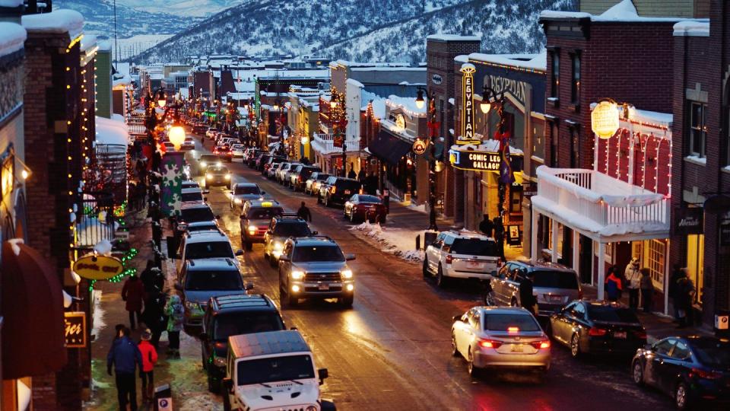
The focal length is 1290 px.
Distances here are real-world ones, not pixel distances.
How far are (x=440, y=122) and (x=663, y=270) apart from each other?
31.7 m

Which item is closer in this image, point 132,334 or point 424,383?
point 424,383

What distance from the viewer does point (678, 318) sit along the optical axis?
113 ft

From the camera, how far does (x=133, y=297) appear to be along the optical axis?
33469 millimetres

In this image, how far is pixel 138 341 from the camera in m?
31.8

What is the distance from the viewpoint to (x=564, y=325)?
31156 millimetres

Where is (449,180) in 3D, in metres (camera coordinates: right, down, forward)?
(4.33, -1.27, 66.50)

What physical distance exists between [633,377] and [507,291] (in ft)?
27.8

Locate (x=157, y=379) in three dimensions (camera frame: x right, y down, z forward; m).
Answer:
(-4.47, 3.75, 27.83)

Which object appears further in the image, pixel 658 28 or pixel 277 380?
pixel 658 28

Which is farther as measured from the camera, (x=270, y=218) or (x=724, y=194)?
(x=270, y=218)

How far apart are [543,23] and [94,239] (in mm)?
22417

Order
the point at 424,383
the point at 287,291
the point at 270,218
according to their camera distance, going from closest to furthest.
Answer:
the point at 424,383 < the point at 287,291 < the point at 270,218

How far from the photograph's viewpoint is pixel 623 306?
3058cm

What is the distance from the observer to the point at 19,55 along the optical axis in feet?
58.4

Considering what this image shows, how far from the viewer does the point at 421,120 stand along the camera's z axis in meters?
72.8

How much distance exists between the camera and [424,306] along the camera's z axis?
125 ft

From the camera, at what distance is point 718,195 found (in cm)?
3331

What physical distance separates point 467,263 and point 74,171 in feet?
52.4

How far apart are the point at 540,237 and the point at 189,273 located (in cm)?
2051

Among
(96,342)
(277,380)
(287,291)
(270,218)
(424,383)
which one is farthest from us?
(270,218)

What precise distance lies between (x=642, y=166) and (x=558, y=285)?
8061 mm

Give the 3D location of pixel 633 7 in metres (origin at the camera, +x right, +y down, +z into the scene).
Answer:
(9.91, -7.30, 47.56)
